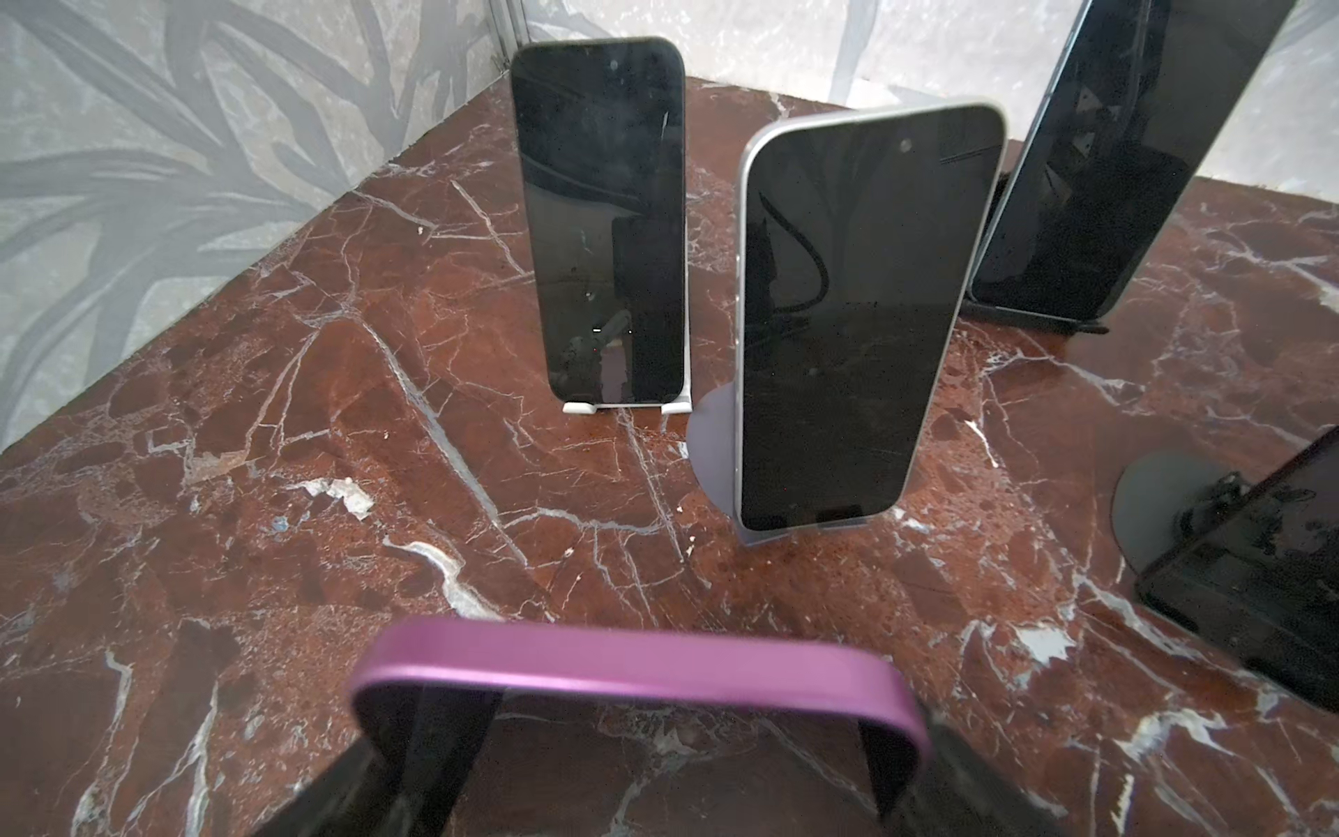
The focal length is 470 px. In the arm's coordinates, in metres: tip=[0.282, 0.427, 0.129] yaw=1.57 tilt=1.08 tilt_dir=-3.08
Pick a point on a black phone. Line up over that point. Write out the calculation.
Black phone: at (597, 94)
Spot straight below the gripper: (646, 691)
Gap right in the image ≈ -0.018 m
Gap up in the image ≈ 0.201 m
Image right, in the arm's axes = (cos(yaw), sin(yaw)) = (cos(1.57), sin(1.57)) = (0.001, 1.000)
Image up, in the arm's axes = (-sin(yaw), cos(yaw)) = (-1.000, 0.001)
Move = gap right * image right + gap up * image up = -0.018 * (0.001, 1.000) + 0.201 * (-1.000, 0.001) = (-0.201, -0.018) m
New position = tip + move = (0.282, 0.427) + (-0.201, -0.018) = (0.081, 0.409) m
Distance to move = sqrt((-0.201)^2 + (-0.018)^2) = 0.202 m
Lined up to begin with (within 0.02 m)? 0.202 >= 0.02, so no
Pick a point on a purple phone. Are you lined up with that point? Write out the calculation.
Purple phone: at (806, 736)
Spot straight below the gripper: (646, 691)
Gap right in the image ≈ 0.051 m
Gap up in the image ≈ -0.002 m
Image right, in the arm's axes = (cos(yaw), sin(yaw)) = (cos(1.57), sin(1.57)) = (0.001, 1.000)
Image up, in the arm's axes = (-sin(yaw), cos(yaw)) = (-1.000, 0.001)
Move = gap right * image right + gap up * image up = 0.051 * (0.001, 1.000) + (-0.002) * (-1.000, 0.001) = (0.002, 0.051) m
New position = tip + move = (0.282, 0.427) + (0.002, 0.051) = (0.284, 0.478) m
Distance to move = sqrt(0.002^2 + 0.051^2) = 0.051 m
Lined up (within 0.02 m)? 0.051 >= 0.02, so no
